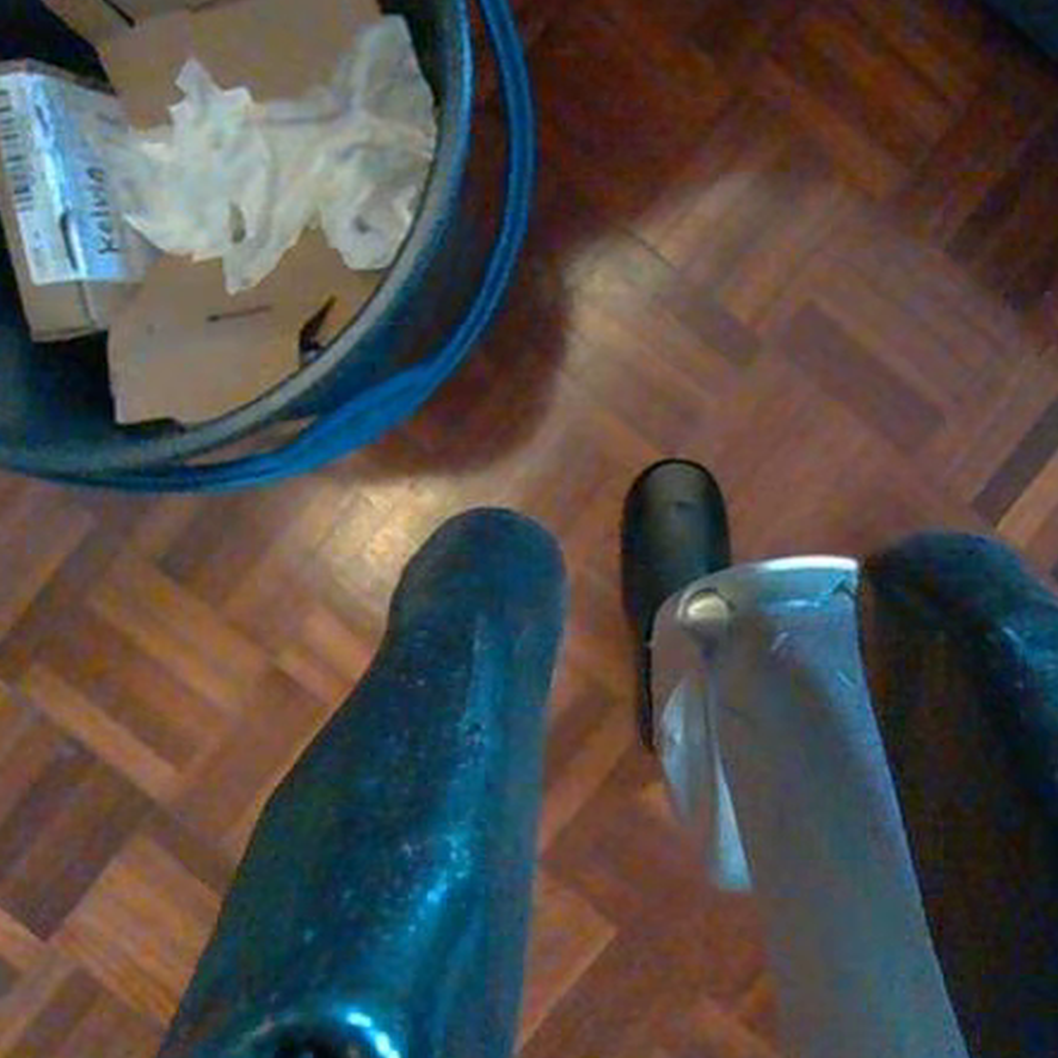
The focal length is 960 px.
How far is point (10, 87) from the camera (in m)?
0.453
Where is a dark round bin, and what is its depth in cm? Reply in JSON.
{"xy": [438, 251], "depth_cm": 37.4}
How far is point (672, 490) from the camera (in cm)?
63.4
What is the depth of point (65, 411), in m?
0.465
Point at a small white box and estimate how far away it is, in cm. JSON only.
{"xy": [51, 168], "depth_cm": 46.2}
